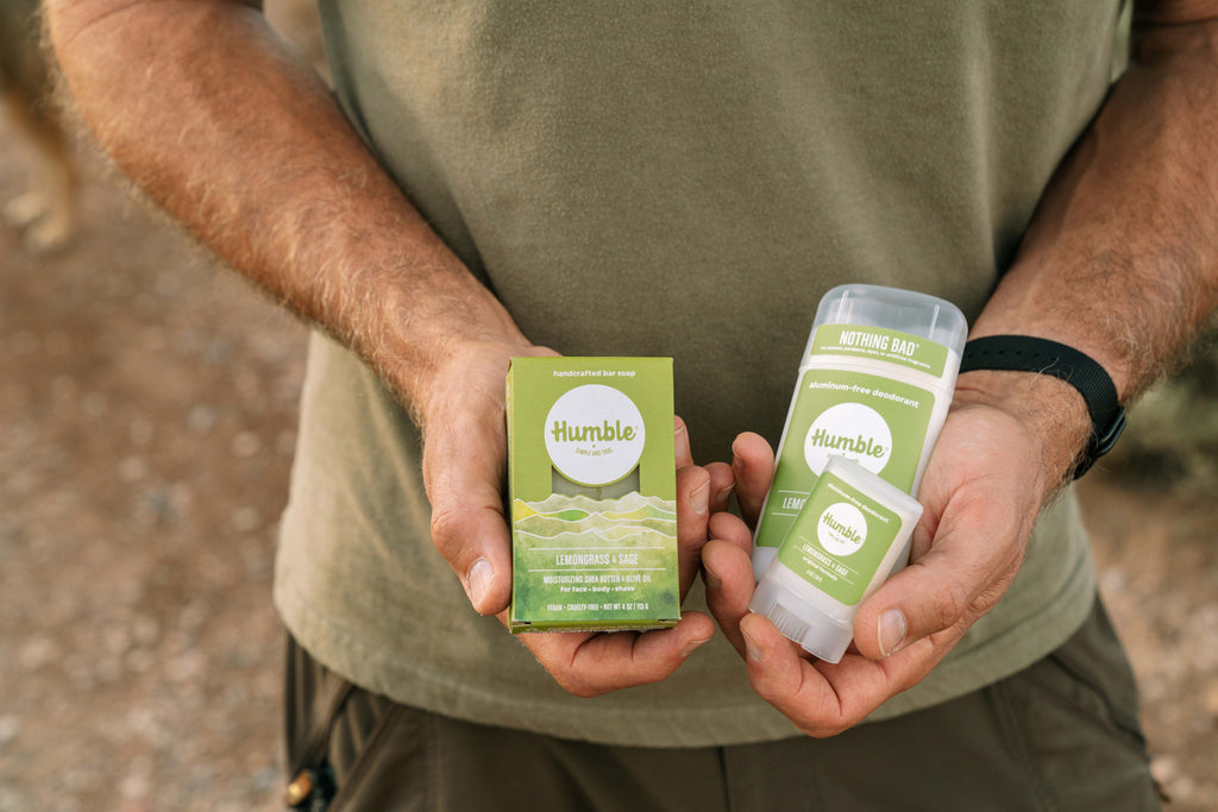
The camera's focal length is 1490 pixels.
Relative to the camera, the green and white packaging at pixel 865,397 sits at a depth of 54 cm.
The distance between the camera and the soap box at pixel 592,495 comes out to 53 cm.
The segment joining the black wristwatch at pixel 1063,370 and the green and white packaging at pixel 865,397 has a length of 9 cm.
Seen from the camera, the black wristwatch at pixel 1063,370 lies at a depth of 58 cm.
The range from the camera to the clear plastic cap at pixel 895,313 is 56 cm.
